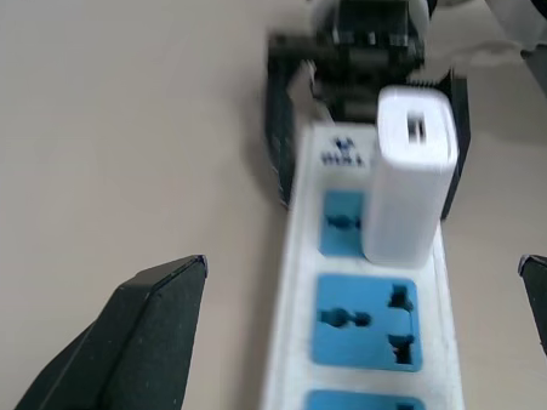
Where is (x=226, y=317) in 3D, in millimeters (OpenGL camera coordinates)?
(-19, -46, -195)

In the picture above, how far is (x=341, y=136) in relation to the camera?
8.15 inches

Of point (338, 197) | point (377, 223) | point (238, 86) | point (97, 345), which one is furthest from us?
point (238, 86)

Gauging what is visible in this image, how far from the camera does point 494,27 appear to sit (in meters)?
0.36

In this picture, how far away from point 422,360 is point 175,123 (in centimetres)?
20.4

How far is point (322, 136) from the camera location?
0.21m

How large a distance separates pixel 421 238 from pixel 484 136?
0.15 metres

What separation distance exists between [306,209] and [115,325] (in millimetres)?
117

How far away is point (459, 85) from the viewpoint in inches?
8.62

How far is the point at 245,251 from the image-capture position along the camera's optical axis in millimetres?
218

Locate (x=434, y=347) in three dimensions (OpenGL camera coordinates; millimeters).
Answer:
(49, -43, -138)

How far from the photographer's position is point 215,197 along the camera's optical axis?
242mm

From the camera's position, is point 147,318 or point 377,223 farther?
point 377,223

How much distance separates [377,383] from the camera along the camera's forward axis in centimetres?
13.1

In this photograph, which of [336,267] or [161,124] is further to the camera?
[161,124]

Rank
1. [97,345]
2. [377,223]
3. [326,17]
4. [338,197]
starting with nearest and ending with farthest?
[97,345] < [377,223] < [338,197] < [326,17]

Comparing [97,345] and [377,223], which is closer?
[97,345]

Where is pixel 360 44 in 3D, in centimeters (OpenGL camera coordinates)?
(4.1, 7.5, -22.6)

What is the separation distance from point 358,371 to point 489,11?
35.9cm

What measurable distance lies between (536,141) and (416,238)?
16.4cm

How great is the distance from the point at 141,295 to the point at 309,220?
0.349ft

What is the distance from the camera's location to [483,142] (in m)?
0.27

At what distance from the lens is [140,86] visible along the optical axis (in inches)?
12.41
